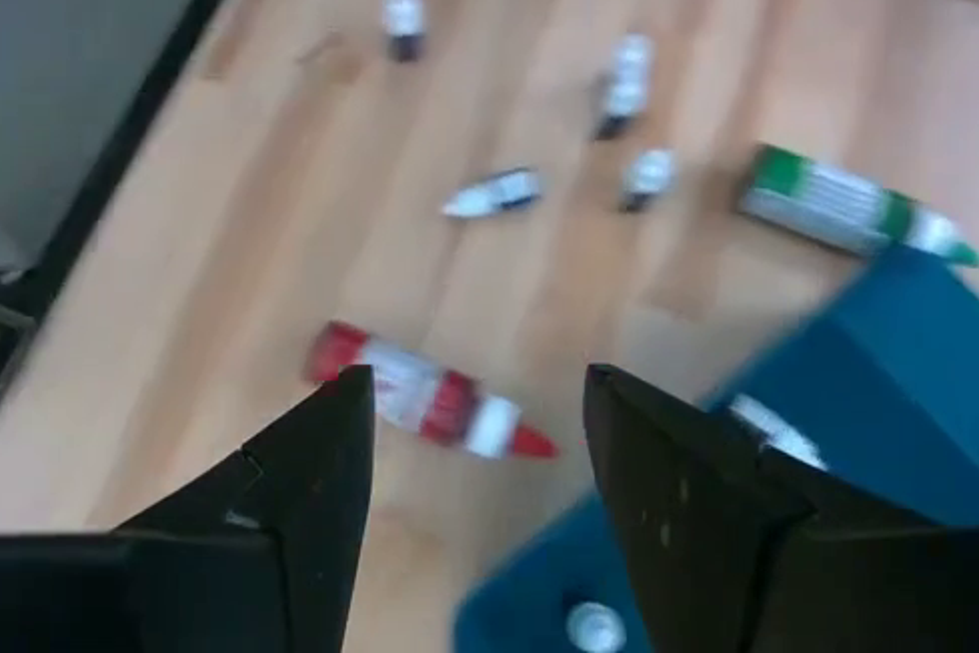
Which of the two gets the larger horizontal pixel coordinate, the green bottle at (845,203) or the red food coloring bottle at (429,403)?
the green bottle
Reading the photo row by row from the bottom, which of the red food coloring bottle at (429,403) or the green bottle at (845,203) would you reach first?
the red food coloring bottle
If you scatter-plot the objects' pixel coordinates on matplotlib's default y-up axes without inverting them, which of the green bottle at (845,203) or the red food coloring bottle at (429,403) is plotted higher?
the red food coloring bottle
